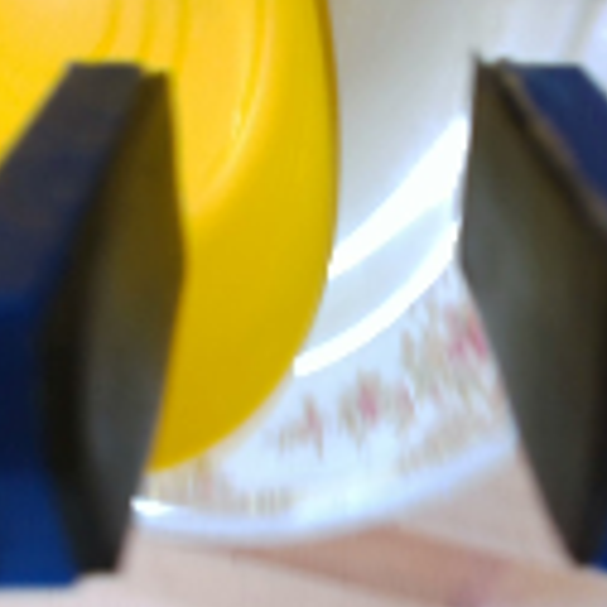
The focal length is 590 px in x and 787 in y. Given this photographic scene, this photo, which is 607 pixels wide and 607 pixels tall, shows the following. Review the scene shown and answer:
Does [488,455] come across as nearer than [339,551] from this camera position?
Yes

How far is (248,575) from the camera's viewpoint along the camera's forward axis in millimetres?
242

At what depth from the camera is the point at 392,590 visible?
0.236m

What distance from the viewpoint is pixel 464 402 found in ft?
0.528

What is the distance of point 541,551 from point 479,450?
0.077 meters

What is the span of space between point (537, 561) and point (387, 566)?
54mm

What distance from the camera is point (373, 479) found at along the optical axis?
173 millimetres

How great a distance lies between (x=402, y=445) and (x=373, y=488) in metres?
0.014

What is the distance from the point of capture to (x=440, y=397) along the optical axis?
0.537ft

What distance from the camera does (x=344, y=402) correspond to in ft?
0.587

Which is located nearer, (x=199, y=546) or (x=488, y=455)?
(x=488, y=455)

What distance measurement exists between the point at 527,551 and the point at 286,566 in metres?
0.090

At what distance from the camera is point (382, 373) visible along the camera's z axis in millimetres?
177

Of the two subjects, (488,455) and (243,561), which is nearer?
(488,455)

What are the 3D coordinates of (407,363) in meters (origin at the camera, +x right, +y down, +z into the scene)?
(0.030, 0.013, 0.174)

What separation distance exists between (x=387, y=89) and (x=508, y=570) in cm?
14.0

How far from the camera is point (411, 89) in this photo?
19.9 centimetres

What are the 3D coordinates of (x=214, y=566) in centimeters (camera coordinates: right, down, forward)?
(-3.6, 7.9, 24.1)

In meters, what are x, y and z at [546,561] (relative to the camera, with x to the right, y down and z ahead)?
(0.089, 0.071, 0.220)

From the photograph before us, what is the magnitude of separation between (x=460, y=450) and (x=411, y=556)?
0.074 m

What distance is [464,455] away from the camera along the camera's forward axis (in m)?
0.164
